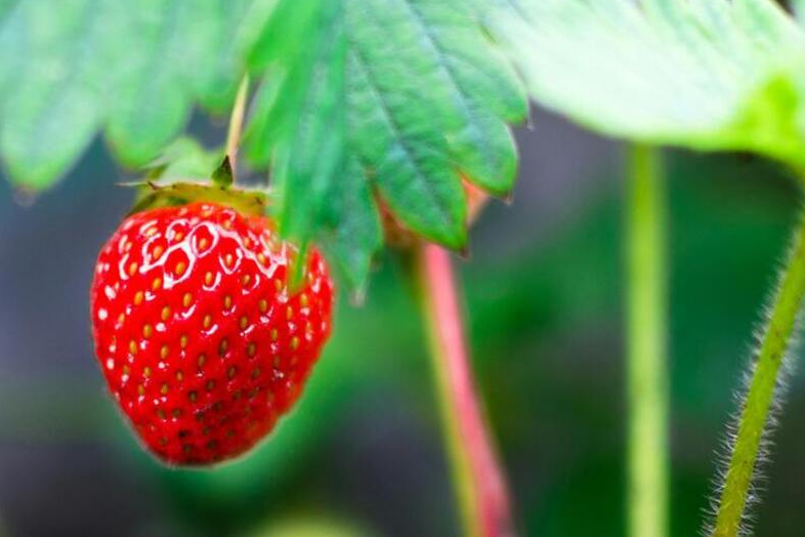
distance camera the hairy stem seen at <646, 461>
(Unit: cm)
approx. 21.2 centimetres
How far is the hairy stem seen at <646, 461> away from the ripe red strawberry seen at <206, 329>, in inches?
approx. 2.6 inches
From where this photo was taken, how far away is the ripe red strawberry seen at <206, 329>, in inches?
approx. 6.8 inches
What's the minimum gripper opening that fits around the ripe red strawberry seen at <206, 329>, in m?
approx. 0.021 metres
